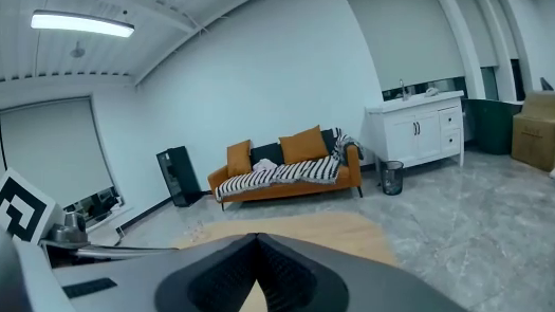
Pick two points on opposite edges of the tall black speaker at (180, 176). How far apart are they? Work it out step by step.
Actual size: about 53.6 cm
Edge pixels: (166, 182), (194, 171)
Size in pixels = sqrt((194 - 166)^2 + (182 - 171)^2) = 30 px
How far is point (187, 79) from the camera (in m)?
2.40
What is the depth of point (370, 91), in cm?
159.9
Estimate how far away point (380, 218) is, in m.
1.03
